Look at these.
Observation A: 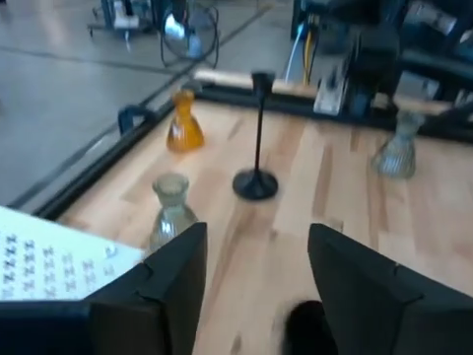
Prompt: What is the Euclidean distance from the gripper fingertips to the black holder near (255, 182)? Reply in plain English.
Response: The straight-line distance between the gripper tips and the black holder near (255, 182) is 14.0 inches.

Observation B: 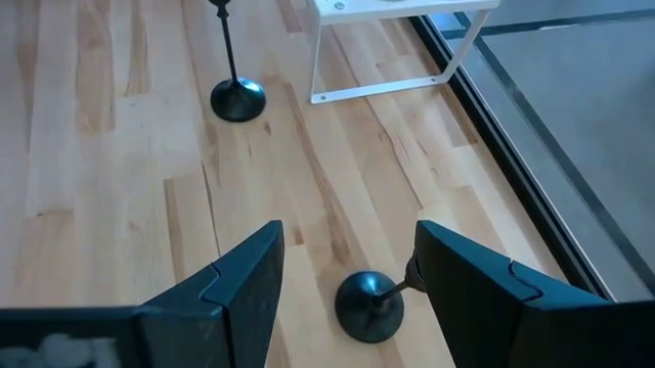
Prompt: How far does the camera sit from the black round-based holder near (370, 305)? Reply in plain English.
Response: The black round-based holder near (370, 305) is at a depth of 12.3 inches.

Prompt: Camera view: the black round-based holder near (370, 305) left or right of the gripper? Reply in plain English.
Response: The lateral correction needed for the black round-based holder near (370, 305) is to the right.

